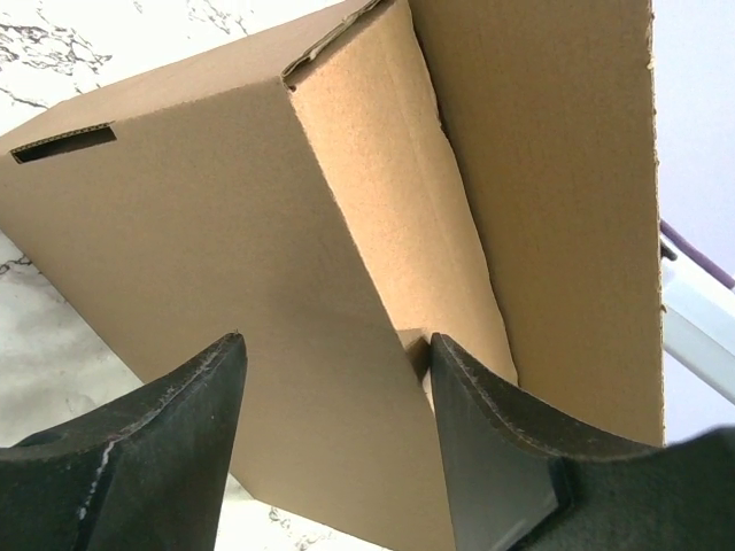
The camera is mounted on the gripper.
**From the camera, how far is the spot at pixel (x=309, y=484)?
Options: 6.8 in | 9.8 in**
9.8 in

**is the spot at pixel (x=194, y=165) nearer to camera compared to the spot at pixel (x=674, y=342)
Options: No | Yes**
Yes

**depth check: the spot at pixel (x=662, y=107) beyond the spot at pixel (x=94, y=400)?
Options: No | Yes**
Yes

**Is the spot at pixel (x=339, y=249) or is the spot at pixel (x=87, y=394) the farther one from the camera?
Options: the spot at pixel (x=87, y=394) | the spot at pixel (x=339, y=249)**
the spot at pixel (x=87, y=394)

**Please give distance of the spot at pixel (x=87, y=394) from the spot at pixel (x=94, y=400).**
0.2 in

